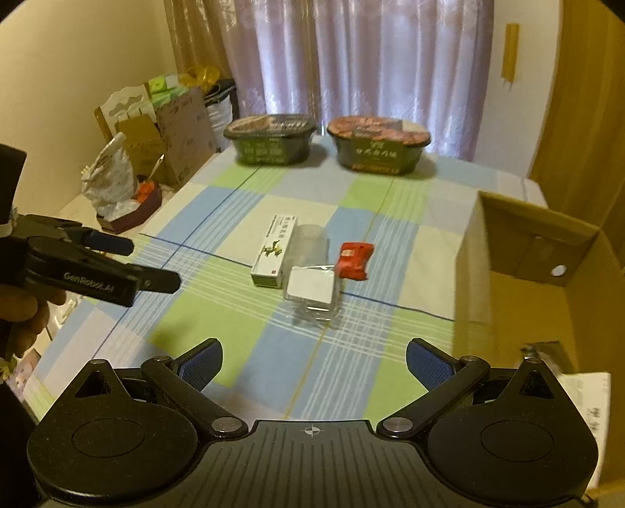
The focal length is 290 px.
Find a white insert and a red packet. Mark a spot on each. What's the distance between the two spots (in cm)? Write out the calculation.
White insert: at (313, 291), depth: about 34.5 cm
Red packet: at (354, 261), depth: about 39.4 cm
Gap in the image plane: about 6.8 cm
Depth gap = 39.4 - 34.5 = 4.9 cm
Total distance = sqrt(gap in the image plane^2 + depth gap^2) = sqrt(6.8^2 + 4.9^2) = 8.4 cm
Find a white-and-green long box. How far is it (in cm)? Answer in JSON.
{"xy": [274, 252], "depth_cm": 40.3}
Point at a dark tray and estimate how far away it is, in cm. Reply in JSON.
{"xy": [131, 217], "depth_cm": 93.4}
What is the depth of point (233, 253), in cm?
44.3
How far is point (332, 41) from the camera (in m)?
1.083
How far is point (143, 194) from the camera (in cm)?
98.4
